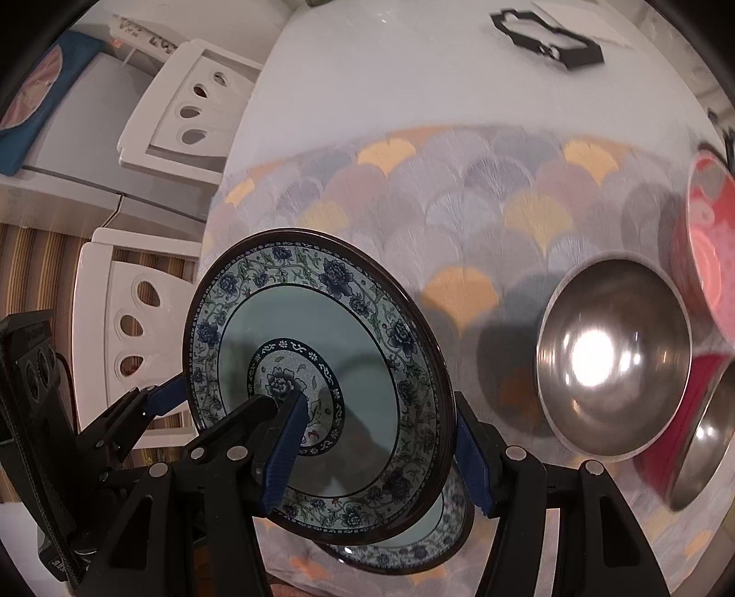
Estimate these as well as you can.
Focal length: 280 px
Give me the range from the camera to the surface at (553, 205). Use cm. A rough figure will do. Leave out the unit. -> 18
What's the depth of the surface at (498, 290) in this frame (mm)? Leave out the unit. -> 197
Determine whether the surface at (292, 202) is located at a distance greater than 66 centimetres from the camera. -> Nope
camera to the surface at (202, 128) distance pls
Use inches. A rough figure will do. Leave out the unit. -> 14
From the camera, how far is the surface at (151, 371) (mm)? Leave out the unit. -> 354
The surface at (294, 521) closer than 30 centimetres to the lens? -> Yep
